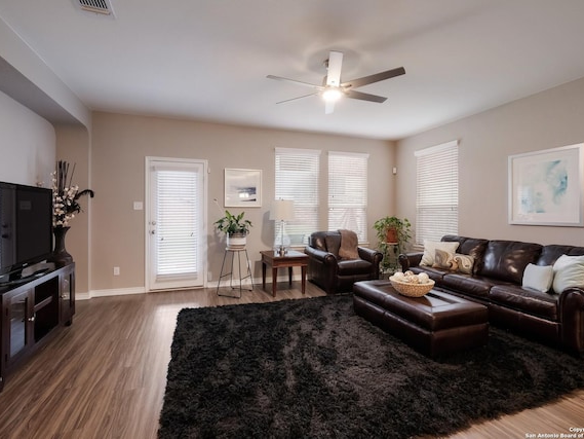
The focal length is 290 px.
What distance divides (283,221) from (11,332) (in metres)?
3.63

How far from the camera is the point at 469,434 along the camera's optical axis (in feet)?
5.49

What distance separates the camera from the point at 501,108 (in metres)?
4.15

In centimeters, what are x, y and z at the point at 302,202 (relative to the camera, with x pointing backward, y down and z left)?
(-545, -33, -19)

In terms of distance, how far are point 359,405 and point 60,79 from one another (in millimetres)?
4344

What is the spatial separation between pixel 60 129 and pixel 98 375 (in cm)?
349

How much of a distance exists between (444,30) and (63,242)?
4660mm

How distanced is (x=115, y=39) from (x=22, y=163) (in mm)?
1919

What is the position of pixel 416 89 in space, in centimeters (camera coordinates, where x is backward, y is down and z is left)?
(-361, -161, -154)

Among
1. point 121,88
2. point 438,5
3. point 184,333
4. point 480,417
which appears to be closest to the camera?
point 480,417

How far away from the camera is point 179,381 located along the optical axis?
2098mm

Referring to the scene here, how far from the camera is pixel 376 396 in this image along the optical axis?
196 centimetres

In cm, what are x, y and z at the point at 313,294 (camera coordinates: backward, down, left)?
(-445, 116, -33)

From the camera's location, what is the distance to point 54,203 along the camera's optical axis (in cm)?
342

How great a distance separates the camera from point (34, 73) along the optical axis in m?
2.63

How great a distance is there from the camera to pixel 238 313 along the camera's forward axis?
3544mm

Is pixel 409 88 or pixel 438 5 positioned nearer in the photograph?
pixel 438 5

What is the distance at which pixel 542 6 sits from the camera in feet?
7.12

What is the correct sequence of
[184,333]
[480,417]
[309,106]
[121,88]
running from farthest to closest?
[309,106] → [121,88] → [184,333] → [480,417]

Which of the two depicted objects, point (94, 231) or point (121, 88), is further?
point (94, 231)

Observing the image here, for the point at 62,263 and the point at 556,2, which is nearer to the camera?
the point at 556,2

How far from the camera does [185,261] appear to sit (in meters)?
4.69

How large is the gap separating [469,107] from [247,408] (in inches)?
186
